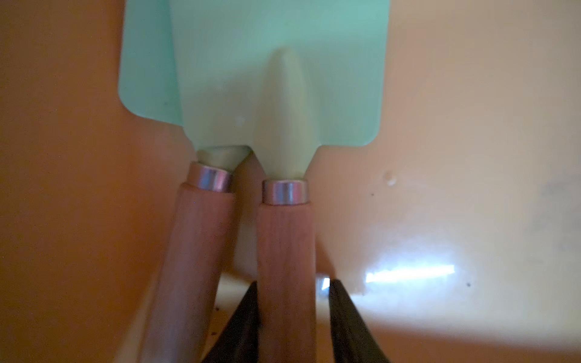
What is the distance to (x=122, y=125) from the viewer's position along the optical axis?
9.1 cm

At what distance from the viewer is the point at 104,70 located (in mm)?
87

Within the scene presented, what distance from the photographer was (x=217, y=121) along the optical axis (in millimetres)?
76

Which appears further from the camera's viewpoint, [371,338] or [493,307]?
[493,307]

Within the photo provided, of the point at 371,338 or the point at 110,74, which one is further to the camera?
the point at 110,74

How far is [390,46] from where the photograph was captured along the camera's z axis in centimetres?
7.5

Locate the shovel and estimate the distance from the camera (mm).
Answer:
(282, 78), 71 mm

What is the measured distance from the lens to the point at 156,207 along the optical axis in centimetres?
9.6

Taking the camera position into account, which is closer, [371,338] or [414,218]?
[371,338]

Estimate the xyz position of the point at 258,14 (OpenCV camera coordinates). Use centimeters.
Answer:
(-1.2, -5.2, 7.0)

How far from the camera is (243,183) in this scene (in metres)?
0.088

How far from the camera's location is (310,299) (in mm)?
71

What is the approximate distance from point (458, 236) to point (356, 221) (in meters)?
0.042

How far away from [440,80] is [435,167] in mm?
30

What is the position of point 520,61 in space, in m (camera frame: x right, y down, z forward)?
(0.080, -0.038, 0.072)

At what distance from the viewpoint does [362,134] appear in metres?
0.079

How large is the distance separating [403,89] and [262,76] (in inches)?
2.07

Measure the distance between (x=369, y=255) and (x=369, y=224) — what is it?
0.044 ft
